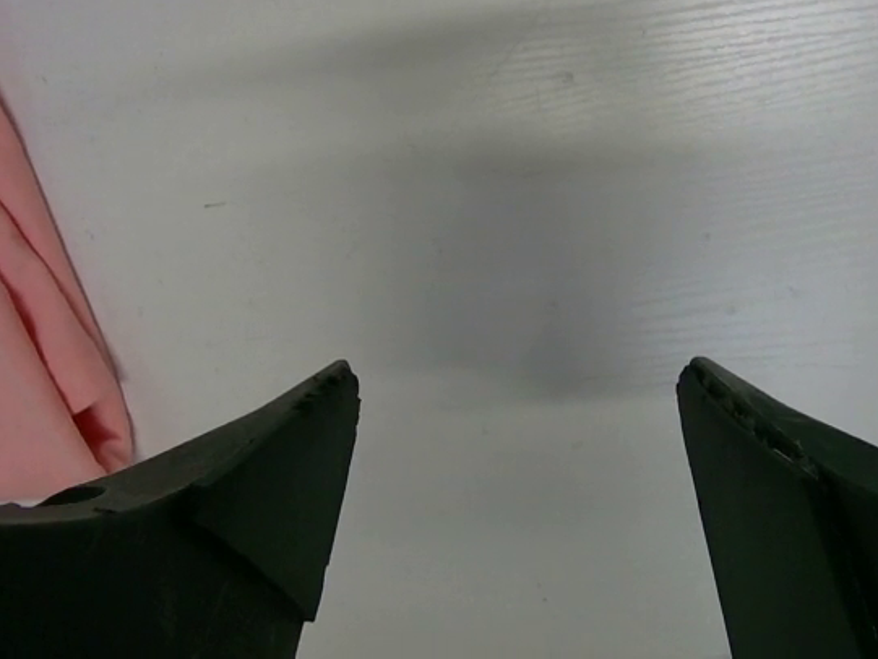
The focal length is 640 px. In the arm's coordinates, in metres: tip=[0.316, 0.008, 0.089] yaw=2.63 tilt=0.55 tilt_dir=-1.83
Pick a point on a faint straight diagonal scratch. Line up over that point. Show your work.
Faint straight diagonal scratch: at (550, 0)
Spot straight below the gripper: (555, 256)
Error right in the image: about -0.002 m
Error up in the image: about 0.092 m
Image right, in the arm's axes = (cos(yaw), sin(yaw)) = (cos(2.63), sin(2.63)) = (-0.872, 0.490)
Image up, in the arm's axes = (-sin(yaw), cos(yaw)) = (-0.490, -0.872)
Move = error right * image right + error up * image up = -0.002 * (-0.872, 0.490) + 0.092 * (-0.490, -0.872) = (-0.043, -0.081) m
Goal = tip + move = (0.316, 0.008) + (-0.043, -0.081) = (0.273, -0.073) m
Length of the move = sqrt((-0.043)^2 + (-0.081)^2) = 0.092 m
Lined up to begin with (within 0.02 m)? 0.092 >= 0.02, so no
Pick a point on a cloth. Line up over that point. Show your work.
Cloth: at (64, 422)
Spot straight below the gripper: (555, 256)
Error right in the image: about -0.218 m
Error up in the image: about -0.079 m
Image right, in the arm's axes = (cos(yaw), sin(yaw)) = (cos(2.63), sin(2.63)) = (-0.872, 0.490)
Image up, in the arm's axes = (-sin(yaw), cos(yaw)) = (-0.490, -0.872)
Move = error right * image right + error up * image up = -0.218 * (-0.872, 0.490) + (-0.079) * (-0.490, -0.872) = (0.229, -0.038) m
Goal = tip + move = (0.316, 0.008) + (0.229, -0.038) = (0.545, -0.030) m
Length of the move = sqrt(0.229^2 + (-0.038)^2) = 0.232 m
Lined up to begin with (within 0.02 m)? 0.232 >= 0.02, so no
